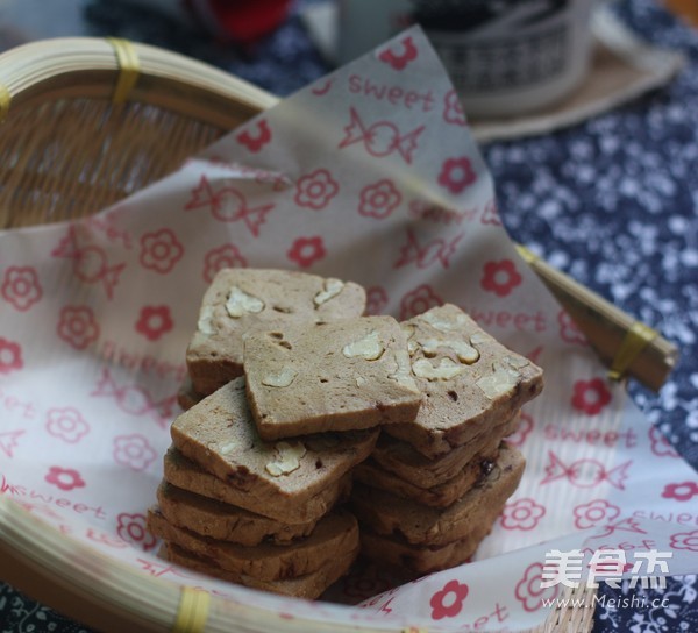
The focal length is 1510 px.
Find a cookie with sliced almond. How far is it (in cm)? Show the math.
Pixel: (258, 457)
Edge pixels: (172, 439), (344, 474)
Size in pixels = √((344 - 172)² + (474 - 439)²) = 176 px
True size ≈ 4.3 cm
Distance from the camera = focal length × true size / size in pixels = 1510 × 4.3 / 176 = 36.9 cm
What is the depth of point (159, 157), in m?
0.472
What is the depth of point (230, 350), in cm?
39.7
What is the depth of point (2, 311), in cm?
43.6
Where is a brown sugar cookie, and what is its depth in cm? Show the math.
Pixel: (269, 554)
Edge pixels: (148, 528), (355, 549)
Size in pixels = √((355 - 148)² + (549 - 528)²) = 208 px
True size ≈ 5.2 cm
Distance from the camera = focal length × true size / size in pixels = 1510 × 5.2 / 208 = 37.8 cm
